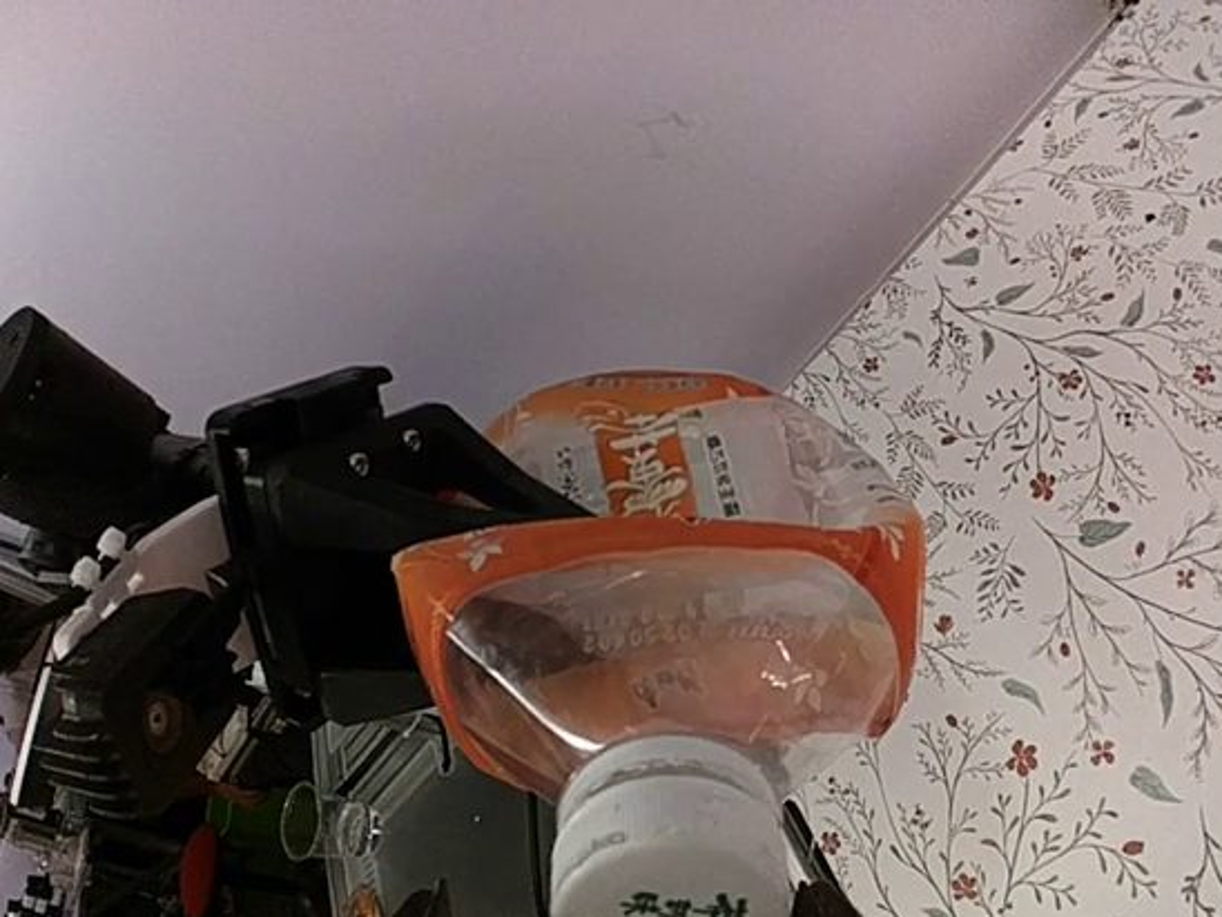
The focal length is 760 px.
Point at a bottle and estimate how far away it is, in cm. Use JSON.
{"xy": [663, 659], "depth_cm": 11.8}
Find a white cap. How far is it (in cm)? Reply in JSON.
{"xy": [674, 893], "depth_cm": 8.0}
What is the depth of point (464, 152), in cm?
47.1
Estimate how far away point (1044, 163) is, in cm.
48.1
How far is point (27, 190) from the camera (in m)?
0.373
